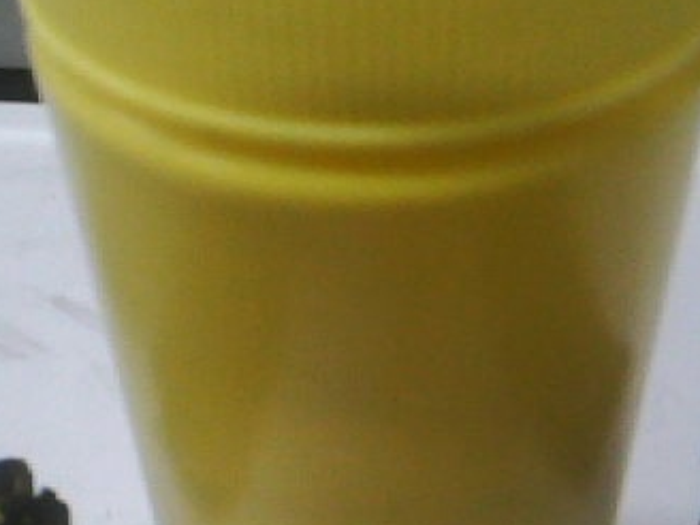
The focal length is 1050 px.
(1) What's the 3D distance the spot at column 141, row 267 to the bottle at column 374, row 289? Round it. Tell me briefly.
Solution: 2cm
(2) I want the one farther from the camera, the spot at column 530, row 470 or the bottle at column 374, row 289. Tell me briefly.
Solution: the spot at column 530, row 470
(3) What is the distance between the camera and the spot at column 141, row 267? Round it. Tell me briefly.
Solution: Depth: 10cm.
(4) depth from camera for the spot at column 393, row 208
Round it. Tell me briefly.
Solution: It's roughly 9cm from the lens.
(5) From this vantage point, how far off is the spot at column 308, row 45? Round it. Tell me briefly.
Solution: Approximately 8cm.
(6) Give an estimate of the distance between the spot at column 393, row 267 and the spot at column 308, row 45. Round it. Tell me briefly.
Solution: Estimated: 2cm.
